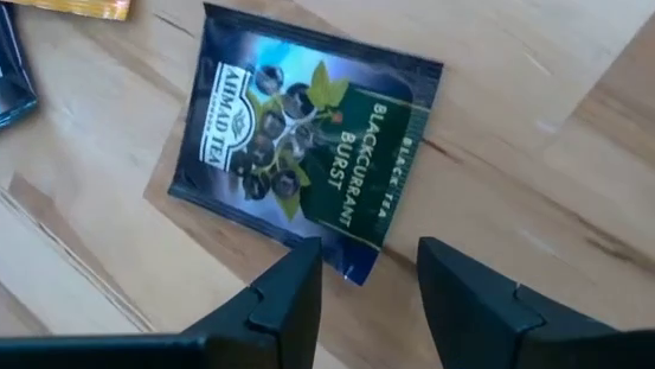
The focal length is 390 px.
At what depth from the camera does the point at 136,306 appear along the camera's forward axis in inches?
6.12

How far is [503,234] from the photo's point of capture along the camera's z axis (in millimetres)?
100

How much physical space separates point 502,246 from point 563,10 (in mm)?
59

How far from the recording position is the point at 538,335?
0.055m

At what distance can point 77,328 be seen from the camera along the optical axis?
0.562ft

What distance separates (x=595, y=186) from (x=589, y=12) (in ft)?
0.133

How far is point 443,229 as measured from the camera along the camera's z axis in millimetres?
106

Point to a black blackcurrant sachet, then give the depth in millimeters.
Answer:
[304,152], 117 millimeters

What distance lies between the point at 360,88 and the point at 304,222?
4.4cm

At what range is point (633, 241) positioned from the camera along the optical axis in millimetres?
89

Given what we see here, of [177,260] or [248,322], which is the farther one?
[177,260]

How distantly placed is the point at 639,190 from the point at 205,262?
13.1 centimetres

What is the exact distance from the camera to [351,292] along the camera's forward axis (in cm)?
11.9

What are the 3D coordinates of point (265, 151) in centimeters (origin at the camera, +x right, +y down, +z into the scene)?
(-1.9, -1.0, 12.2)

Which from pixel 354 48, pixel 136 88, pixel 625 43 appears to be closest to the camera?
pixel 625 43

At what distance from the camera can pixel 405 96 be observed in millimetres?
104

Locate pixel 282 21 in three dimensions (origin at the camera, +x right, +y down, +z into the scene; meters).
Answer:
(-0.013, -0.048, 0.114)

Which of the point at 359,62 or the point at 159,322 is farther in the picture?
the point at 159,322
